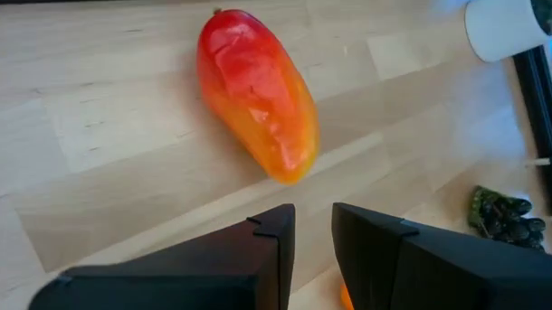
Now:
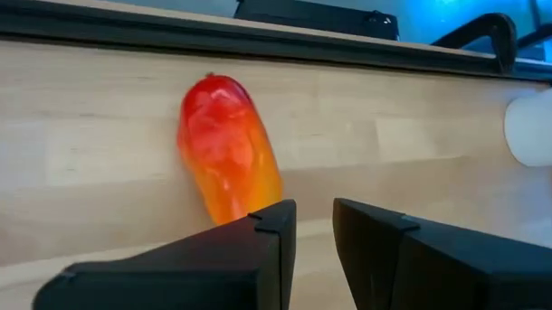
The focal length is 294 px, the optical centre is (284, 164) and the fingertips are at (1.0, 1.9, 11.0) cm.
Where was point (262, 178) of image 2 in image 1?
[303, 111]
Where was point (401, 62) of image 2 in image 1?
out of view
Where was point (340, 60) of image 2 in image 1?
out of view
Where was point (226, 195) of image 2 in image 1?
[273, 135]
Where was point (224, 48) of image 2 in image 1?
out of view
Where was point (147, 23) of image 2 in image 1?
out of view
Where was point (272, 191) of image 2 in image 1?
[313, 122]
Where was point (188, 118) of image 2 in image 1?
[214, 61]
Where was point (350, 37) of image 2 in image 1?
out of view
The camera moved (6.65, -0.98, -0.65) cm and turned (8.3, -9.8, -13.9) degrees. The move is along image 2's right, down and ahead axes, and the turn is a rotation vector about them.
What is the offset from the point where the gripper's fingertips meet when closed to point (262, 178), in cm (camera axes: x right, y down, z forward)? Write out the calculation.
Match in image 1: (303, 111)
Lens distortion: small
Corrected for the turn = (303, 111) rotated by (-8.3, 9.8, 13.9) degrees = (361, 165)
Parallax in x = 361 - 262 = 99 px
Pixels from centre = 361 - 284 = 77 px
Depth = (focal length · move right - pixels from centre · move ahead) / parallax = (294 · 6.65 - 77 · (-0.65)) / 99 = (1955.1 - (-50.05)) / 99 = 2005.15 / 99 = 20.3 cm
Right of the camera = (x - centre x) · depth / focal length = (262 - 284) · 20.3 / 294 = -1.5 cm
Down from the camera = (y - centre y) · depth / focal length = (178 - 164) · 20.3 / 294 = 1.0 cm
Offset = (right, down, depth) - fingertips = (-1.5, 1.0, 20.3) - (1.0, 1.9, 11.0) = (-2.5, -0.9, 9.3) cm
Between the fingers? no
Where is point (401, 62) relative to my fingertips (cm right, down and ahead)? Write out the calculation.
Match in image 1: out of view, so can't triangulate
Depth ≈ 31.0 cm
Right of the camera = (x - centre x) · depth / focal length = (401 - 284) · 31.0 / 294 = 12.3 cm
Down from the camera = (y - centre y) · depth / focal length = (62 - 164) · 31.0 / 294 = -10.8 cm
Offset = (right, down, depth) - fingertips = (12.3, -10.8, 31.0) - (1.0, 1.9, 11.0) = (11.3, -12.7, 20.0) cm
Between the fingers? no
